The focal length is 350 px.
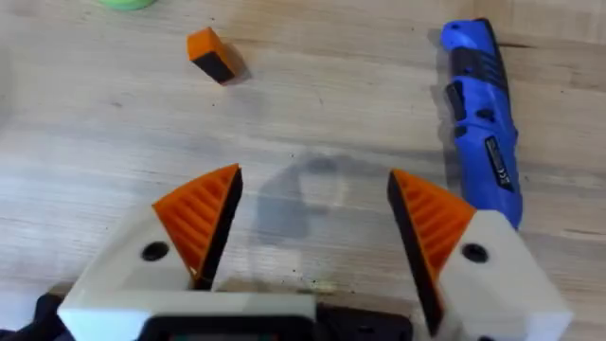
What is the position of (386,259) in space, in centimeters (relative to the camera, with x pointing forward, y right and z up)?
(34.4, 7.9, -9.3)

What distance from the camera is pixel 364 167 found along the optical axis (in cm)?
34.3

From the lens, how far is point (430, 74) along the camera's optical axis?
34.2 centimetres

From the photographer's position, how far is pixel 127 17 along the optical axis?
13.54 inches

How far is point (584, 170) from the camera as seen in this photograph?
1.121 ft

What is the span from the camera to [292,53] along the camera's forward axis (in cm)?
34.3

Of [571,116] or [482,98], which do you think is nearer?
[482,98]

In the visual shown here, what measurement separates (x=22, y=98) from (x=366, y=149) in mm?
348

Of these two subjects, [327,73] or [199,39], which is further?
[327,73]

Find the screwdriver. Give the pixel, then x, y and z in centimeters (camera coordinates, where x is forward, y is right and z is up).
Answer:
[483,119], at (30.4, 15.5, 4.0)

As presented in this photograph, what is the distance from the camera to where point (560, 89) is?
13.44 inches

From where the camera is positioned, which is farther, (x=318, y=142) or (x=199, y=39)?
(x=318, y=142)

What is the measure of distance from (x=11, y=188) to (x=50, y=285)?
106 millimetres

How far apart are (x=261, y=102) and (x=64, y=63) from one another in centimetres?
20.1

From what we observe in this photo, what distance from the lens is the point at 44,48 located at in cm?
34.5

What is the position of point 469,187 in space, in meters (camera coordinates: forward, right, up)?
(0.313, 0.146, -0.019)

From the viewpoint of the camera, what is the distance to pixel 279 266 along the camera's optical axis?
346mm

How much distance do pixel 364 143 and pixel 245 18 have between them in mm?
171
